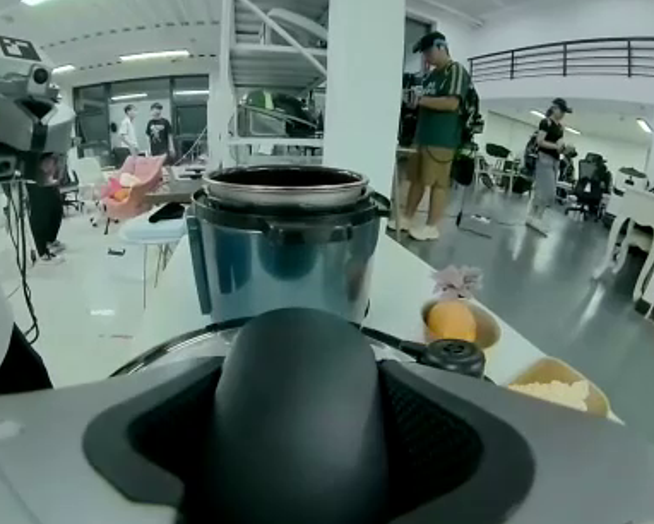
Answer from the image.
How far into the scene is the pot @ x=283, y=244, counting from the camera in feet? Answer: That's 0.8 feet.
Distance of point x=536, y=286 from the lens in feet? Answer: It's roughly 5.4 feet from the lens.
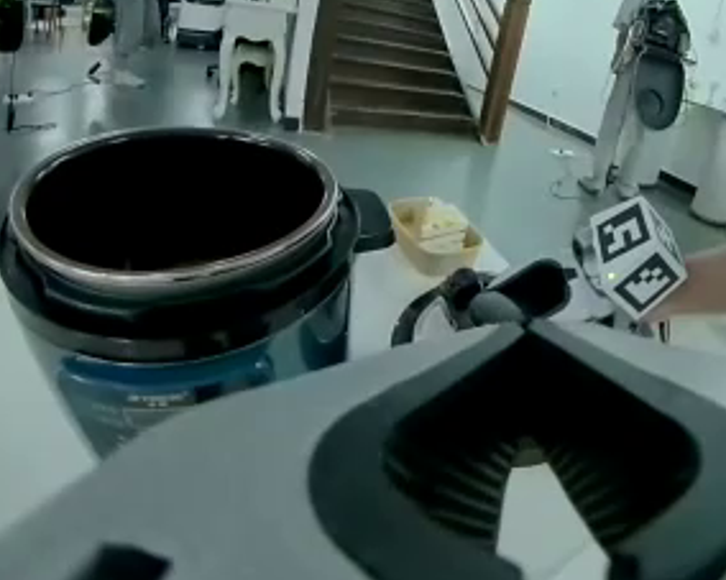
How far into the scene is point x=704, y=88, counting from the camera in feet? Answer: That's 6.0 feet.
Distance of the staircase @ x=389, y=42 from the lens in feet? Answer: It's roughly 9.8 feet from the lens.
